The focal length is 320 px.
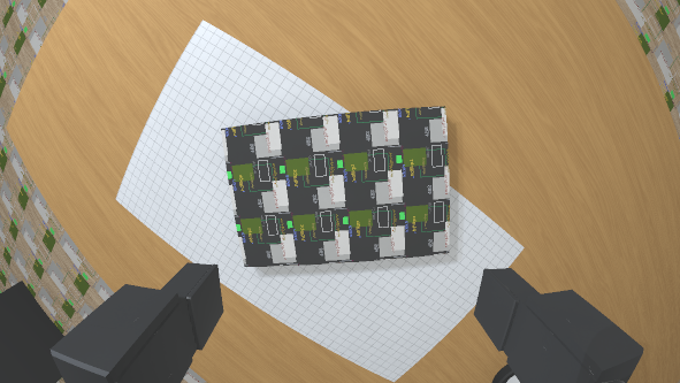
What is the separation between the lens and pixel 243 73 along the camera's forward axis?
33.0cm

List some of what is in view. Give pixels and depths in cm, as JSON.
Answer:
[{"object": "book", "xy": [341, 186], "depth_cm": 33.4}]

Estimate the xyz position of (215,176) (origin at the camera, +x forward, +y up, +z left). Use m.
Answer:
(0.359, 0.018, 0.147)

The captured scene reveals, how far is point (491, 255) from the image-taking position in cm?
36.6

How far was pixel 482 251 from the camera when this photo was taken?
1.197 ft

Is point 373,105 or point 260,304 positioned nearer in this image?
point 373,105

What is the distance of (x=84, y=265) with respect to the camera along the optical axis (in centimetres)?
131.9

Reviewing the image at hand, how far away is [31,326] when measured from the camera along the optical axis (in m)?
1.291

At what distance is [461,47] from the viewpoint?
0.313 metres

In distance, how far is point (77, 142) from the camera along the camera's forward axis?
357mm

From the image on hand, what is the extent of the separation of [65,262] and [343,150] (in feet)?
6.363

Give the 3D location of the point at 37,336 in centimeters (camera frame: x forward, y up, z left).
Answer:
(128.7, -98.1, 202.6)

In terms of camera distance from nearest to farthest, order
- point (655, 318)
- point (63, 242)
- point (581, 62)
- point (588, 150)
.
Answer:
point (581, 62) < point (588, 150) < point (655, 318) < point (63, 242)

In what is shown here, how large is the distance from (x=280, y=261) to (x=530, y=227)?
0.314 m

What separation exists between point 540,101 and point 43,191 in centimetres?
76.0

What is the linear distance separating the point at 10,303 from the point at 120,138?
228.3 cm

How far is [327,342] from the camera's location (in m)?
0.404

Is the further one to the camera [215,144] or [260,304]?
[260,304]
